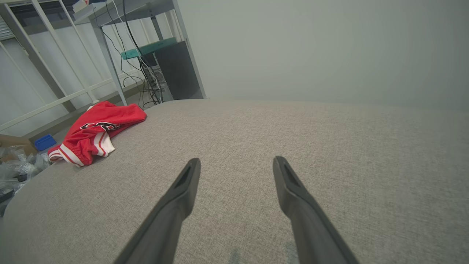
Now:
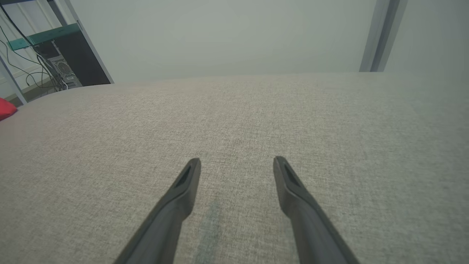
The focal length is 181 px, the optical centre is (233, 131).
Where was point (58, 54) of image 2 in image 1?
[156, 64]
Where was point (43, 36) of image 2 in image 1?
[147, 49]
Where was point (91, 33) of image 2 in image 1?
[194, 50]
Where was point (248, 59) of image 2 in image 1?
[349, 82]
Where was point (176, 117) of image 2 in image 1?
[328, 151]
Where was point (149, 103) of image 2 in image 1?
[283, 129]
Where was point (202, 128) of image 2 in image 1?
[371, 171]
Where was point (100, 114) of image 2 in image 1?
[233, 133]
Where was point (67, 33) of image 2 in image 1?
[163, 47]
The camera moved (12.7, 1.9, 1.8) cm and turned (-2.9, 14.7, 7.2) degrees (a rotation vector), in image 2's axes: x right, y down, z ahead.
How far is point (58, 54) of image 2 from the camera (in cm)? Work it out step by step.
Match in image 1: (156, 64)
Lens distortion: too large to triangulate
Depth by eye ≈ 89.5 cm
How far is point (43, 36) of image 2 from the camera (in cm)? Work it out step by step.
Match in image 1: (147, 49)
Lens distortion: too large to triangulate
Depth by eye ≈ 82.0 cm
